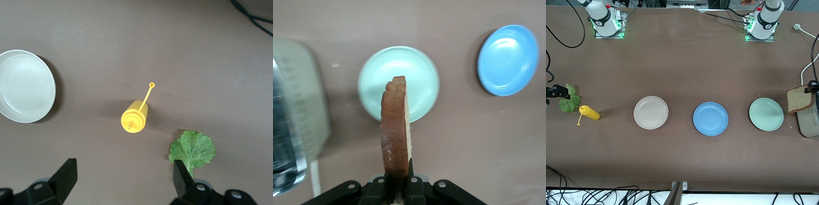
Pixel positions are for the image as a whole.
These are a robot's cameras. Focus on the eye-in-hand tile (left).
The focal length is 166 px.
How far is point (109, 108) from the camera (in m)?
0.461
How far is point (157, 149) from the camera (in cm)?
46.7
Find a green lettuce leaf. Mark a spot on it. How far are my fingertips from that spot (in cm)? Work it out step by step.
Where the fingertips would meet: pixel (126, 163), depth ≈ 16.4 cm
Green lettuce leaf: pixel (192, 151), depth ≈ 43.8 cm
Forward = object depth − fingertip depth = 43.8 − 16.4 = 27.4 cm
Right of the fingertips ≈ 15.7 cm
Down from the fingertips ≈ 6.7 cm
Distance = √(forward² + right² + down²) = √(27.4² + 15.7² + 6.7²) = 32.3 cm
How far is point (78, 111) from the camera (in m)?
0.471
